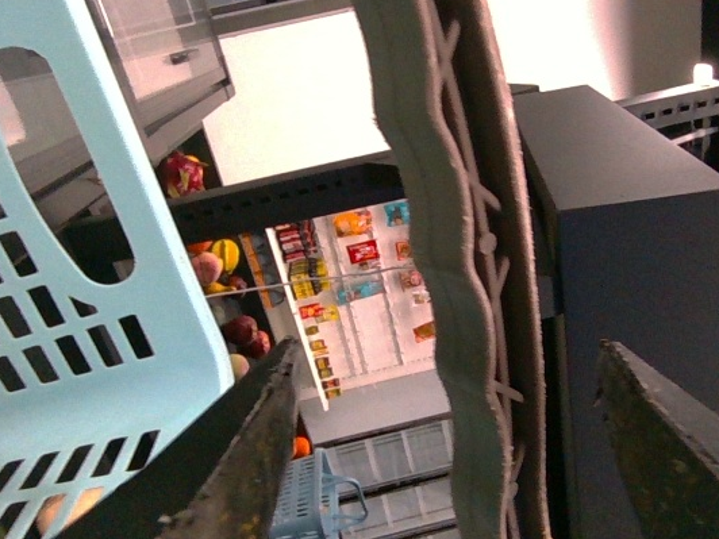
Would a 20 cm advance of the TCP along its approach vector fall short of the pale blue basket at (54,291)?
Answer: No
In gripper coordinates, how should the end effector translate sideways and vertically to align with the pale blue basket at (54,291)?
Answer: 0.161 m to the left, 0.065 m down
